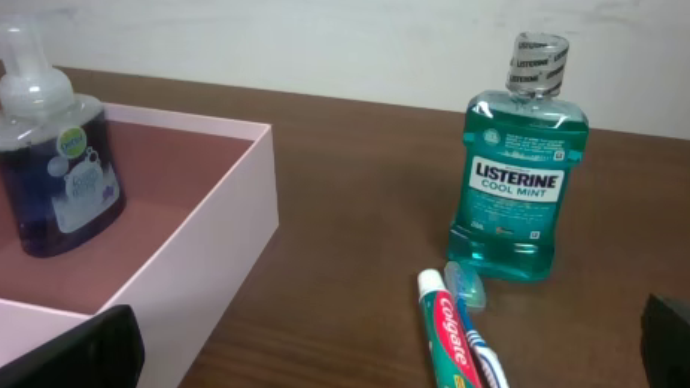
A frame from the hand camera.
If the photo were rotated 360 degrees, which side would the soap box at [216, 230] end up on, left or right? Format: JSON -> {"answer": "left"}
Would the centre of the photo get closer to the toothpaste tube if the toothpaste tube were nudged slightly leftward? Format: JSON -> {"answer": "yes"}
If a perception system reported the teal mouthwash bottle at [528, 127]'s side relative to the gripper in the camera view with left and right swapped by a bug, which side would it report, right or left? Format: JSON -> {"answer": "left"}
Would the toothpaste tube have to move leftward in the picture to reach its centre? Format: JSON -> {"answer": "yes"}
